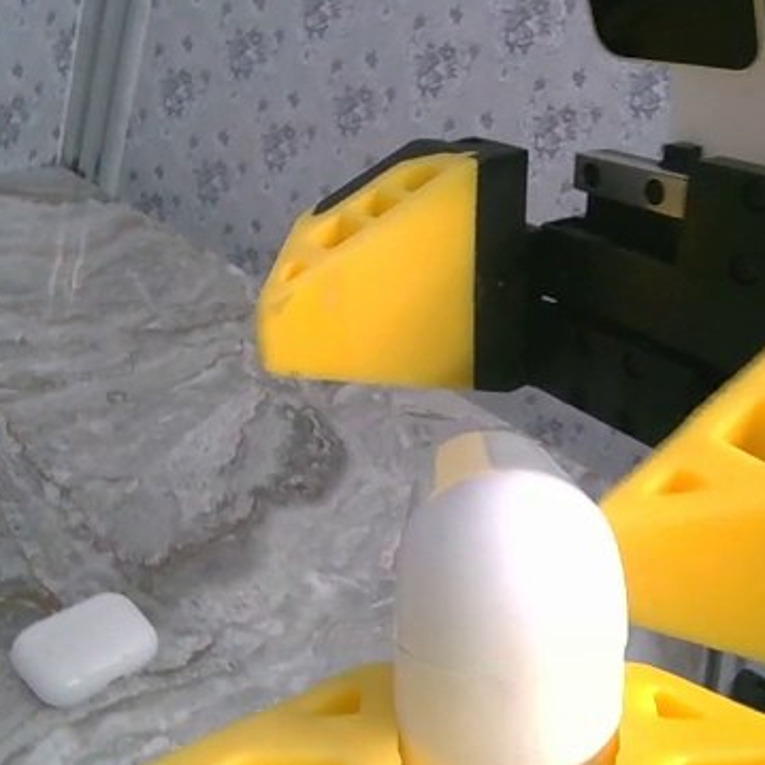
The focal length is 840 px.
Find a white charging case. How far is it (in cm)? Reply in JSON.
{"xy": [510, 682], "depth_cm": 6.8}
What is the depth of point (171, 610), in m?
0.44
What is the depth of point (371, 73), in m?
0.73
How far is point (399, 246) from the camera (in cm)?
18.0
